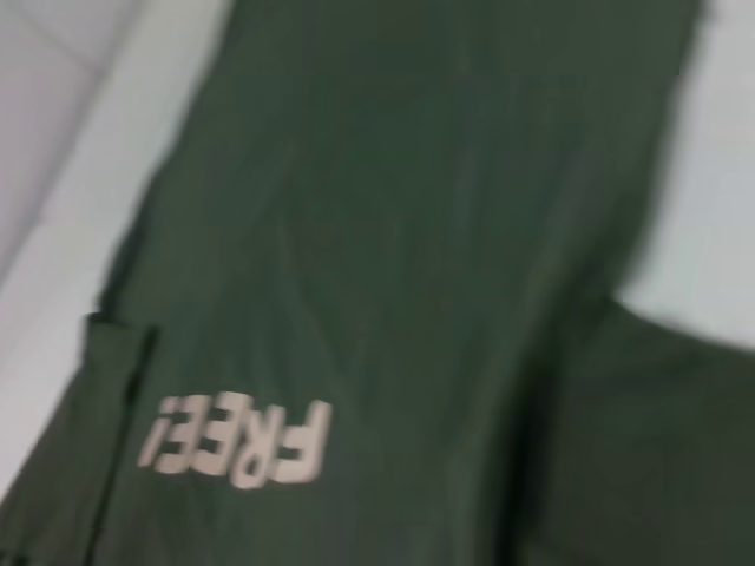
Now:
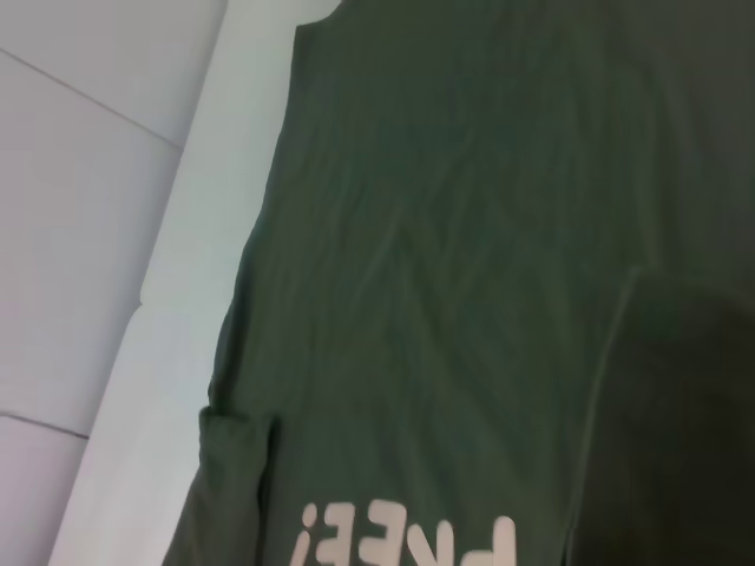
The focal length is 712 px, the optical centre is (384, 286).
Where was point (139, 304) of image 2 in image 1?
[41, 221]
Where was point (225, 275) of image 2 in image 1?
[126, 200]
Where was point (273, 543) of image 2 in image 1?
[135, 427]
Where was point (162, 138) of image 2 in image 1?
[81, 67]
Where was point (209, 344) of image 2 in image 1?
[102, 261]
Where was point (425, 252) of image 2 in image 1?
[299, 194]
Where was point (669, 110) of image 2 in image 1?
[494, 98]
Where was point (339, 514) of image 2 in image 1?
[194, 403]
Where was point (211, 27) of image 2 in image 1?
out of view
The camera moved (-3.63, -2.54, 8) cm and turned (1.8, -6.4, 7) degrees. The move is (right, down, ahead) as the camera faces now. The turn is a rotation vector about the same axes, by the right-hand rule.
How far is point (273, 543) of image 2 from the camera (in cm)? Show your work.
In image 1: (135, 427)
Lens distortion: small
Without the rotation = (135, 427) rotated by (-1.8, 6.4, -7) degrees = (239, 470)
Parallax in y = 470 - 543 = -73 px
Pixels from centre = 470 - 286 = 184 px
Depth = (focal length * move down - pixels from centre * move ahead) / parallax = (712 * (-2.54) - 184 * 8) / (-73) = (-1808.48 - 1472) / (-73) = -3280.48 / (-73) = 44.9 cm
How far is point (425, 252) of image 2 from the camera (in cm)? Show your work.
In image 1: (299, 194)
Lens distortion: small
Without the rotation = (299, 194) rotated by (-1.8, 6.4, -7) degrees = (370, 223)
Parallax in x = 370 - 425 = -55 px
Pixels from centre = 370 - 384 = -14 px
Depth = (focal length * move right - pixels from centre * move ahead) / parallax = (712 * (-3.63) - (-14) * 8) / (-55) = (-2584.56 - (-112)) / (-55) = -2472.56 / (-55) = 45.0 cm
